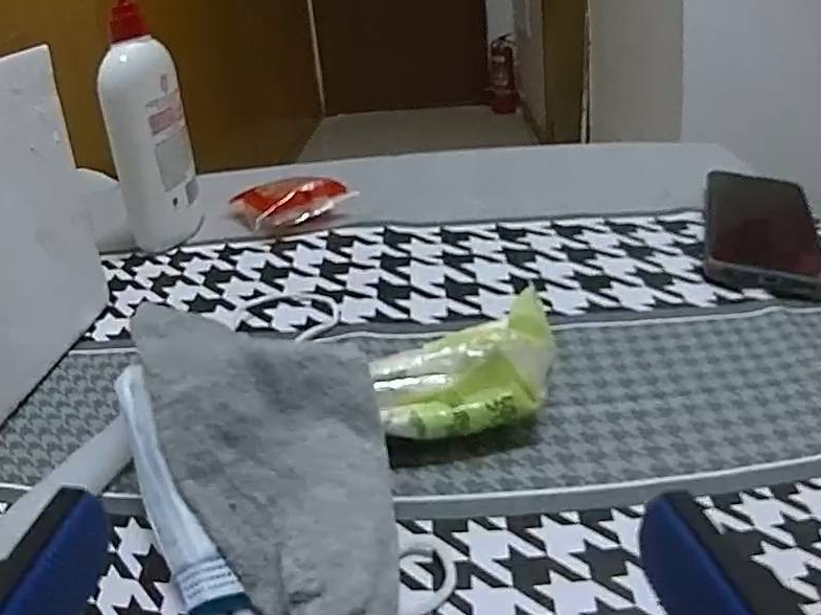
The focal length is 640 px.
The red packet at <294, 202> is the target. Which way does the pump bottle at <150, 121> have to move in the image to reach it, right or left? Format: JSON
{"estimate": "right"}
Look at the pump bottle at <150, 121>. Is the grey sock at <278, 456> closer to the camera than that, or farther? Format: JSON
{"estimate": "closer"}
Going by the image alone, is the grey sock at <278, 456> on the right or the left of the dark phone at <765, 231>? Format: JSON
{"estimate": "left"}
Which direction, right or left, gets the red packet at <294, 202> over to the green-yellow soft packet at <466, 383>? Format: JSON
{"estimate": "right"}
